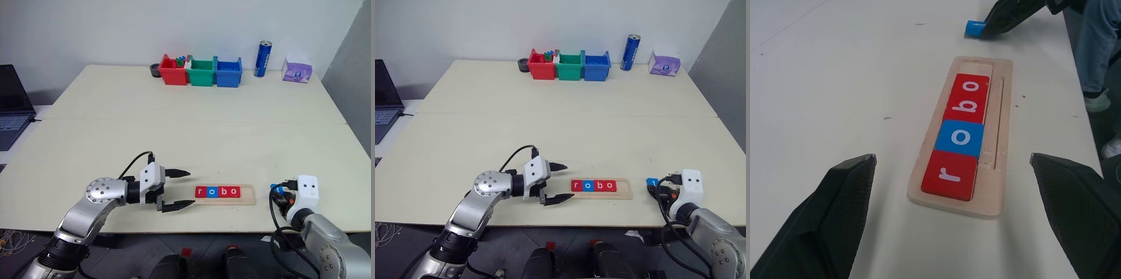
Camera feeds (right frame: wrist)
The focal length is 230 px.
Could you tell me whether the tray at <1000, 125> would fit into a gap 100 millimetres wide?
Yep
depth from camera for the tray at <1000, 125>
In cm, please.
18.8
